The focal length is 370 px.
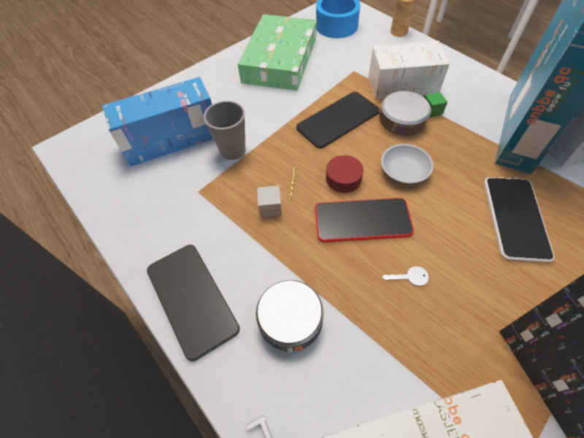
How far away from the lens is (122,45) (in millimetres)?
2064

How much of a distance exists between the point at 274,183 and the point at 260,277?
0.543 ft

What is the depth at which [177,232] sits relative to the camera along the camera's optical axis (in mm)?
571

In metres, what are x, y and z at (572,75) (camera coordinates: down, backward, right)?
(-0.178, -0.465, 0.349)

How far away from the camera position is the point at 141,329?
3.943ft

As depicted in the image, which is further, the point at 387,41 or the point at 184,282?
the point at 387,41

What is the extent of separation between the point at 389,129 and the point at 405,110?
40 mm

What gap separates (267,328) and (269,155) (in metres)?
0.311

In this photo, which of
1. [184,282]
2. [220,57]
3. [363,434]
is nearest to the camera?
[363,434]

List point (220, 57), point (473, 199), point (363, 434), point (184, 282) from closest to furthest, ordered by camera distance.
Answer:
point (363, 434) → point (184, 282) → point (473, 199) → point (220, 57)

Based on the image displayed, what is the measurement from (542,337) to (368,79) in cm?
54.7

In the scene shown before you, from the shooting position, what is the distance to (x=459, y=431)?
40.8 centimetres

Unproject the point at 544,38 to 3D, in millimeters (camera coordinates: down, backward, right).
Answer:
(-285, -591, 398)

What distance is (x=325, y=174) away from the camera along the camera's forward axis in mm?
606

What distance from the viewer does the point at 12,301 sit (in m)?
0.510

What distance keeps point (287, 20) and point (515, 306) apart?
0.689 m

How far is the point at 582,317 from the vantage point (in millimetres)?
341

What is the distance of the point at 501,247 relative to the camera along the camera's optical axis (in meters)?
0.528

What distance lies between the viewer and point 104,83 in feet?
6.200

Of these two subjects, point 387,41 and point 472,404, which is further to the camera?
point 387,41

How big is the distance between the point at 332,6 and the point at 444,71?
0.338 metres

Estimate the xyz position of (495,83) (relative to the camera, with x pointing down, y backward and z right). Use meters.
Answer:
(-0.264, -0.730, 0.396)

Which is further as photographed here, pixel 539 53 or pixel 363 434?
pixel 539 53
